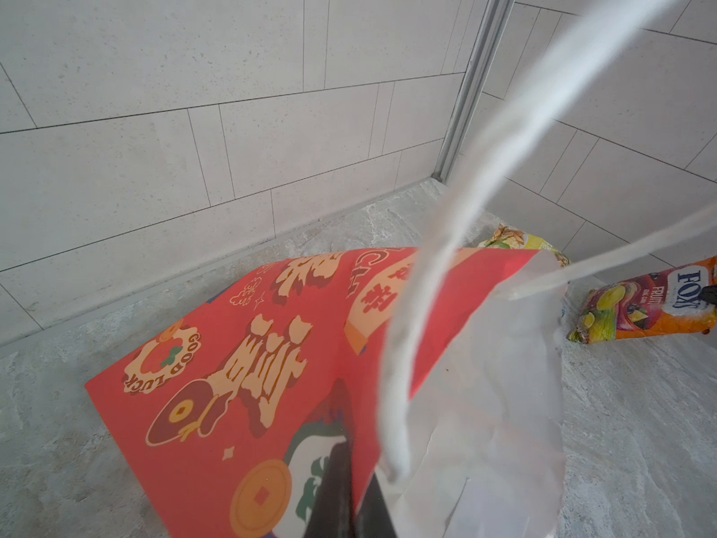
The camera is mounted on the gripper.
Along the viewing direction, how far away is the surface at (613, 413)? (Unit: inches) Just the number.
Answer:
14.5
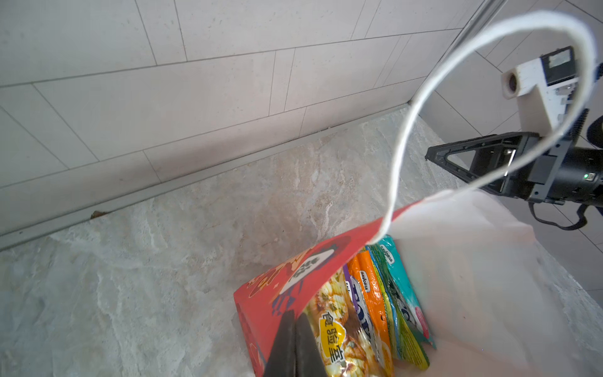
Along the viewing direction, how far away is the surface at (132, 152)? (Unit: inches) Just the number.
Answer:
13.6
